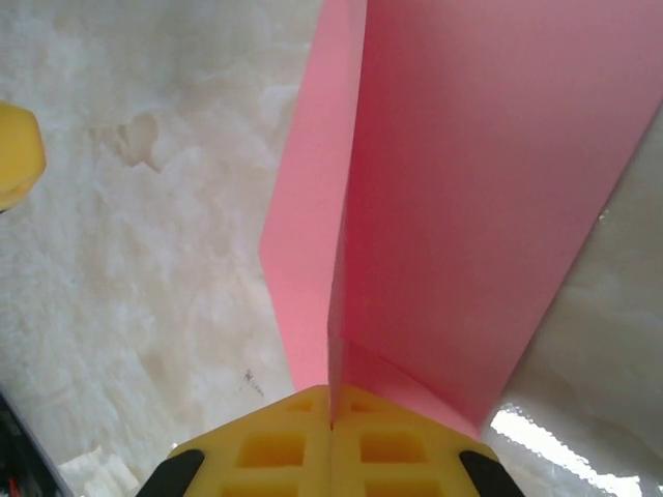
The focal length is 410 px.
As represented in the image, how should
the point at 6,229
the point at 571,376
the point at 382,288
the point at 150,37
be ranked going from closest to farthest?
the point at 571,376
the point at 382,288
the point at 150,37
the point at 6,229

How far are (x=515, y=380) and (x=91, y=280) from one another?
0.787 ft

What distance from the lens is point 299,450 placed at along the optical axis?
0.231 feet

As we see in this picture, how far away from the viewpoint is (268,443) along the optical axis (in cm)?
7.0

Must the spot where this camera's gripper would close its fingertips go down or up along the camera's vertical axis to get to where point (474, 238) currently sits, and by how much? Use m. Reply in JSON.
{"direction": "up", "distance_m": 0.039}

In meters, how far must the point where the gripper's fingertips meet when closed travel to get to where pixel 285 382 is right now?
0.061

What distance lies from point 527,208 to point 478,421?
57 millimetres

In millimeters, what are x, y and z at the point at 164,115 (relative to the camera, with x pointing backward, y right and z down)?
(-181, -75, -62)

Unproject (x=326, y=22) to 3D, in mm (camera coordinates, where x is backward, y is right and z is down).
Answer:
(-123, -2, -70)

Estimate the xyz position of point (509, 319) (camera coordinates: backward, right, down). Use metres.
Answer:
(-0.100, 0.044, 0.016)

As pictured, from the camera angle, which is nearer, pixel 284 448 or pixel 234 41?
pixel 284 448

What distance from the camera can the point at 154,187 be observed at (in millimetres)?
191

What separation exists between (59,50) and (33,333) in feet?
0.715

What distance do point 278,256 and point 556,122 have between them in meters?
0.094

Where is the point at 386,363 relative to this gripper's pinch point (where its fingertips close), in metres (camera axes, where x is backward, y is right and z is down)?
(-0.028, 0.016, -0.002)

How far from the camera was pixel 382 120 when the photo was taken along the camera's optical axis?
0.115m

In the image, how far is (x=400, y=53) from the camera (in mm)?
110

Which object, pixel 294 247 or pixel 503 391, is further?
pixel 294 247

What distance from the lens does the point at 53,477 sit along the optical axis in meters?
0.331

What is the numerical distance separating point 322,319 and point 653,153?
0.097 metres

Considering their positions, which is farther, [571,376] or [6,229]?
[6,229]

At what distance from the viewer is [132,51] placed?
0.628 ft

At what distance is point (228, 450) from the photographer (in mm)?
63

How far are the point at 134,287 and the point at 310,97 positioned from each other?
145mm

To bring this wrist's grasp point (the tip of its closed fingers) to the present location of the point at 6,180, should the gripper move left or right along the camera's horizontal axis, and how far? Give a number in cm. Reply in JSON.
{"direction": "left", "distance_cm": 7.3}

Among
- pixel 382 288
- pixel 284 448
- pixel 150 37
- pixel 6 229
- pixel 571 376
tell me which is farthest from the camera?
pixel 6 229

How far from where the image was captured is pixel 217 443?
0.215ft
